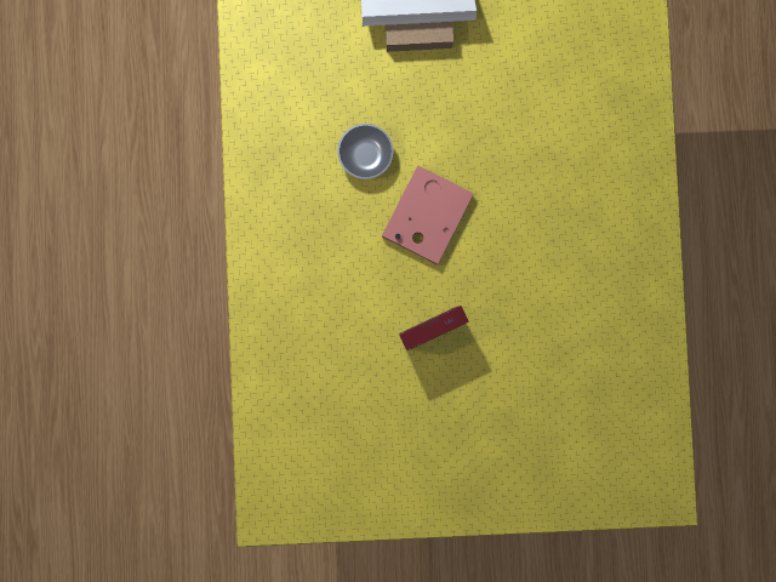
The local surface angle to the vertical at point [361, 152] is 90 degrees.
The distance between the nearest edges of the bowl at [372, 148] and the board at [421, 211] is 39 mm.
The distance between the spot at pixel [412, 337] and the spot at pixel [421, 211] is 203 mm.
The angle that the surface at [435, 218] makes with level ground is 0 degrees.
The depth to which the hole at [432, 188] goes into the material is 3 mm.
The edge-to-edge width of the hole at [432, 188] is 26 mm.
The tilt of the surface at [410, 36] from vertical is 88 degrees.
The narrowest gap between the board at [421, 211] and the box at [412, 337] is 72 mm.
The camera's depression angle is 88 degrees.
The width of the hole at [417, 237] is 18 mm.
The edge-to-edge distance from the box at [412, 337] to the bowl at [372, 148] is 234 mm.
